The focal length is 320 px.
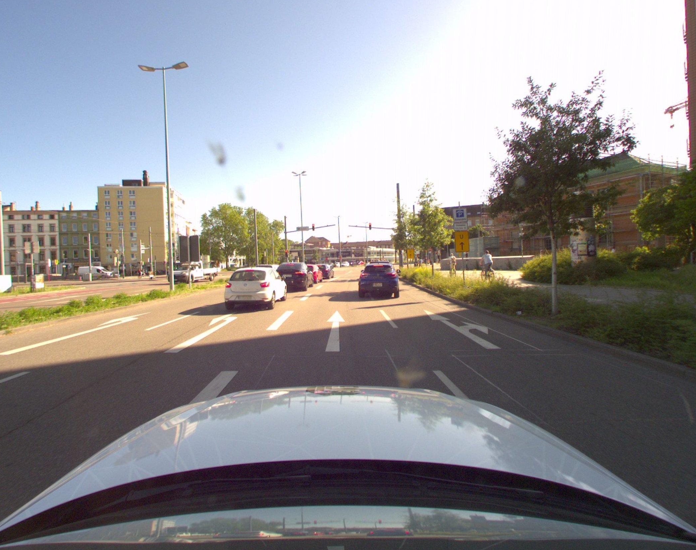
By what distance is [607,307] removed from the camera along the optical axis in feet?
20.1

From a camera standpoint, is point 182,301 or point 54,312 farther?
point 182,301

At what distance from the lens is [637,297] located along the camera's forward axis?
601 centimetres

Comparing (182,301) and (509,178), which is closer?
(509,178)

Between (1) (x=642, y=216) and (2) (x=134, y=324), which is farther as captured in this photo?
(1) (x=642, y=216)

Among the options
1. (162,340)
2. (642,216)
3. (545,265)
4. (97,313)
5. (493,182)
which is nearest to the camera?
(162,340)

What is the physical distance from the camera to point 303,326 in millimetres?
7964

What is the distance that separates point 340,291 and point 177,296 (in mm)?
8059

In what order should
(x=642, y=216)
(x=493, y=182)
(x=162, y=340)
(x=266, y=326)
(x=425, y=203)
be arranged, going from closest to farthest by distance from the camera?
(x=162, y=340), (x=266, y=326), (x=493, y=182), (x=425, y=203), (x=642, y=216)

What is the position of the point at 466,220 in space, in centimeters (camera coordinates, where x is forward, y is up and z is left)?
(1422, 234, -506)

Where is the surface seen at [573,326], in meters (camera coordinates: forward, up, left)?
(6.67, -0.98, -4.38)

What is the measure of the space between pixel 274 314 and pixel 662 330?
830 centimetres

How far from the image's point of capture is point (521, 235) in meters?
8.90

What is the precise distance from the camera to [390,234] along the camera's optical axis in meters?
32.0

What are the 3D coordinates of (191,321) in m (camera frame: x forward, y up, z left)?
(8.68, -1.28, 4.32)

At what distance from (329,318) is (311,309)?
208 cm

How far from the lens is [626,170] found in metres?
39.5

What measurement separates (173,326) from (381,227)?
109ft

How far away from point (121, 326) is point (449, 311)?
9106 millimetres

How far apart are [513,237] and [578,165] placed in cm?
230

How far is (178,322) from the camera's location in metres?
8.50

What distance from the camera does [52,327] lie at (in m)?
7.89

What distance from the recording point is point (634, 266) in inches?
796
